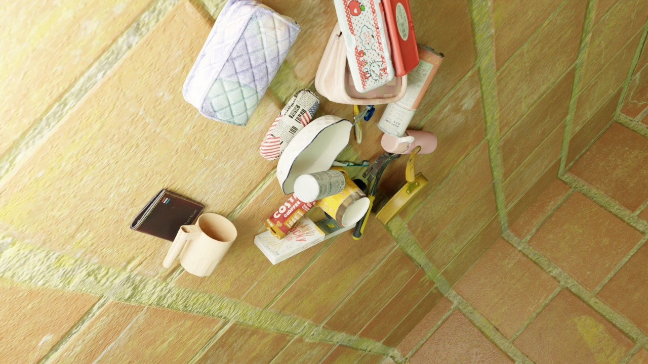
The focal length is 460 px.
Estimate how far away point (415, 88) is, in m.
1.061
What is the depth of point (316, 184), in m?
0.971
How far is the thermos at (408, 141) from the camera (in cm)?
124.7
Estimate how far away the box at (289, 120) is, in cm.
91.9
